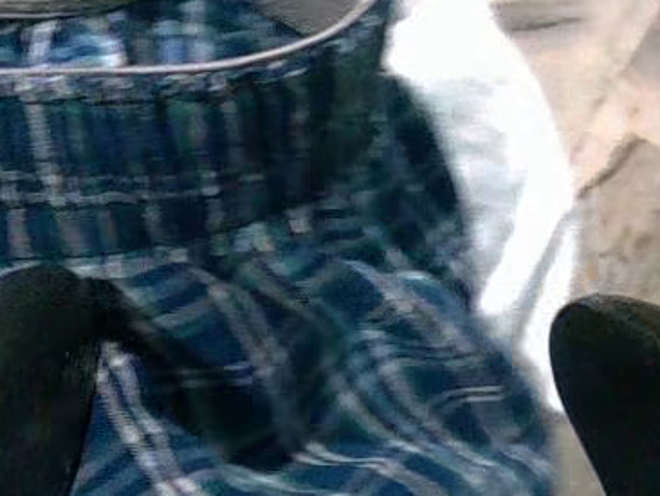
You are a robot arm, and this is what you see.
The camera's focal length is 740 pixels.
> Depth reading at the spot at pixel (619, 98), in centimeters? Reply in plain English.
114.2 centimetres or so.
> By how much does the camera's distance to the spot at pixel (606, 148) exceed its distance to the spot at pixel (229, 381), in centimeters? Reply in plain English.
Roughly 96.8 centimetres farther from the camera.
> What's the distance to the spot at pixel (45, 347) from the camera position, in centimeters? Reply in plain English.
Somewhere near 7.6 centimetres.
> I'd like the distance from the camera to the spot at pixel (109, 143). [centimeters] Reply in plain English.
I'd estimate 11.0 centimetres.
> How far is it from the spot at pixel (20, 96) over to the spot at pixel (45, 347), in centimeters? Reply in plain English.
Roughly 4.6 centimetres in a straight line.
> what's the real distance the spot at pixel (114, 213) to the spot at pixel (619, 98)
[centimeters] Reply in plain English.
Around 114.7 centimetres.
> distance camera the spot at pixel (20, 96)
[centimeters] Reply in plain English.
That's 10.5 centimetres.
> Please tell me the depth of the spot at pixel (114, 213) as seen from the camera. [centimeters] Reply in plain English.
Approximately 11.7 centimetres.
